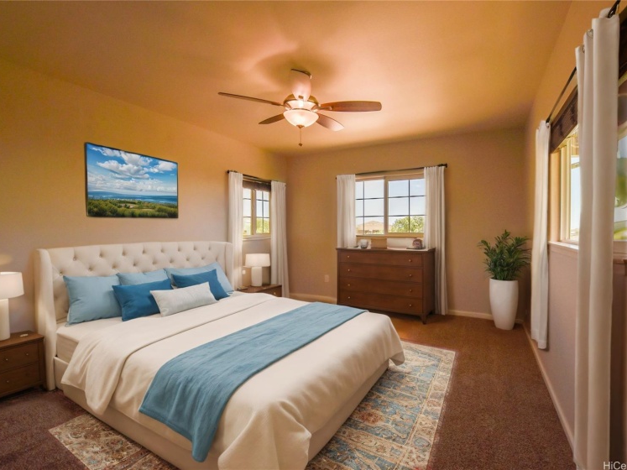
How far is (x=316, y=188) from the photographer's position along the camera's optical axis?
5656 mm

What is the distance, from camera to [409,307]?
4299 millimetres

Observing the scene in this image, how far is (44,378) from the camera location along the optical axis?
255 centimetres

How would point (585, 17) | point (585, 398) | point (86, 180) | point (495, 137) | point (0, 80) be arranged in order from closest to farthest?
point (585, 398) < point (585, 17) < point (0, 80) < point (86, 180) < point (495, 137)

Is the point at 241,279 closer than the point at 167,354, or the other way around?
the point at 167,354

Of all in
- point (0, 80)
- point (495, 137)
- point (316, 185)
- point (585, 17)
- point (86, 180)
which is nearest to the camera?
point (585, 17)

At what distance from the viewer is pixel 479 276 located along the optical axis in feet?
14.5

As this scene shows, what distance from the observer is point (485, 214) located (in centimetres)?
434

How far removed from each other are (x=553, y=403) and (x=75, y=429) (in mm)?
3295

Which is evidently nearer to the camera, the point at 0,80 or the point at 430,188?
the point at 0,80

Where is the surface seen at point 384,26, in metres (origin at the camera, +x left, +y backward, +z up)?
(-0.48, -2.08, 1.42)

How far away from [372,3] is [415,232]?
3540mm

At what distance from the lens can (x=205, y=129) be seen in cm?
427

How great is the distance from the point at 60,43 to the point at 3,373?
8.14 feet

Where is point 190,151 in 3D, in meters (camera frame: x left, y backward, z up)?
(1.62, -4.09, 1.10)

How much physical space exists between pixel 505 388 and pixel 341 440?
1.50m

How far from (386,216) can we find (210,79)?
3.34m

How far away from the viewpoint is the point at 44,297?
2.60 m

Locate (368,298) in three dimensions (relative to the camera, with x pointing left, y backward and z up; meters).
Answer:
(-0.85, -4.64, -0.96)

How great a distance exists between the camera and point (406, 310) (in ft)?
14.2

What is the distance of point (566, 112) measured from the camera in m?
2.00

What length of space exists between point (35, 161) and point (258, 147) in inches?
117

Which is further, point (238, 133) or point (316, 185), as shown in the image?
point (316, 185)
